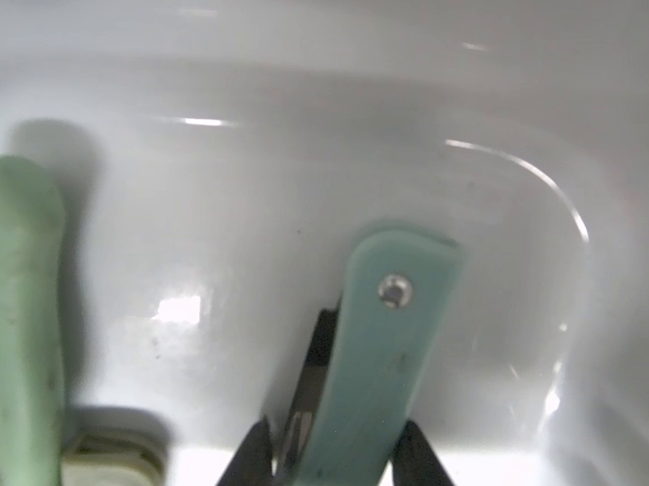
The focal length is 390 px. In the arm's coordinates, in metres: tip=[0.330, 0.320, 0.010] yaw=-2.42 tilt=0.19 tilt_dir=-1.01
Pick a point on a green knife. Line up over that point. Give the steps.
Green knife: at (19, 331)
Going straight down, the gripper lands at: (340, 442)
Error right in the picture: about -0.060 m
Error up in the picture: about 0.037 m
Picture right, in the arm's axes = (cos(yaw), sin(yaw)) = (cos(-2.42), sin(-2.42)) = (-0.751, -0.661)
Picture up, in the arm's axes = (-sin(yaw), cos(yaw)) = (0.661, -0.751)
Move = error right * picture right + error up * picture up = -0.060 * (-0.751, -0.661) + 0.037 * (0.661, -0.751) = (0.070, 0.012) m
Target = tip + move = (0.330, 0.320) + (0.070, 0.012) = (0.400, 0.332) m
Distance to move = sqrt(0.070^2 + 0.012^2) = 0.071 m
Lined up before moving (within 0.02 m)? 0.071 >= 0.02, so no
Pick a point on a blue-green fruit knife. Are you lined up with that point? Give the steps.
Blue-green fruit knife: at (371, 362)
Going straight down, the gripper lands at: (340, 442)
Error right in the picture: about 0.006 m
Error up in the picture: about 0.028 m
Picture right, in the arm's axes = (cos(yaw), sin(yaw)) = (cos(-2.42), sin(-2.42)) = (-0.751, -0.661)
Picture up, in the arm's axes = (-sin(yaw), cos(yaw)) = (0.661, -0.751)
Move = error right * picture right + error up * picture up = 0.006 * (-0.751, -0.661) + 0.028 * (0.661, -0.751) = (0.014, -0.025) m
Target = tip + move = (0.330, 0.320) + (0.014, -0.025) = (0.344, 0.295) m
Distance to move = sqrt(0.014^2 + (-0.025)^2) = 0.029 m
Lined up (within 0.02 m)? 0.029 >= 0.02, so no
